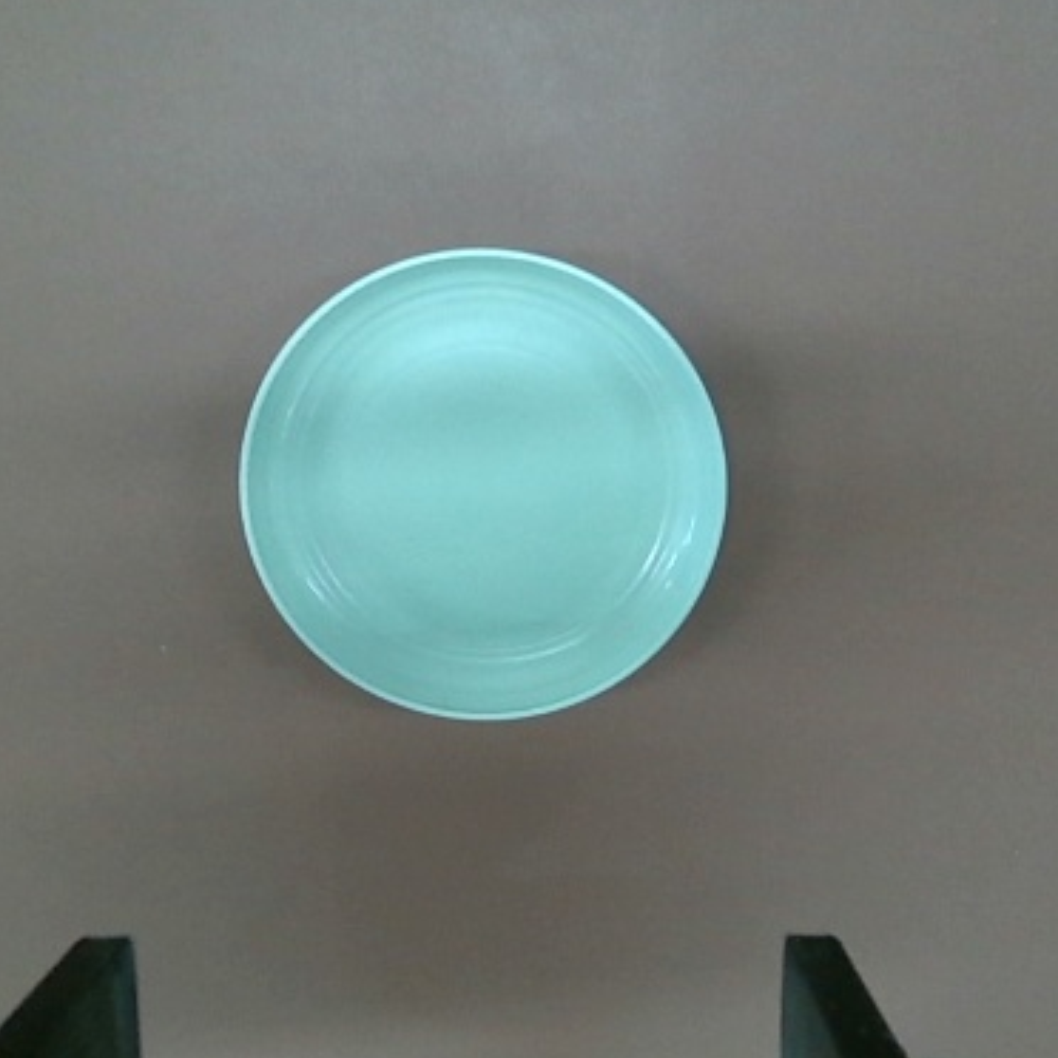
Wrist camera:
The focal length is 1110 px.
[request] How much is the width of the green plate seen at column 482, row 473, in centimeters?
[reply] 19.5
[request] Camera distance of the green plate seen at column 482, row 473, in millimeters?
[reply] 463
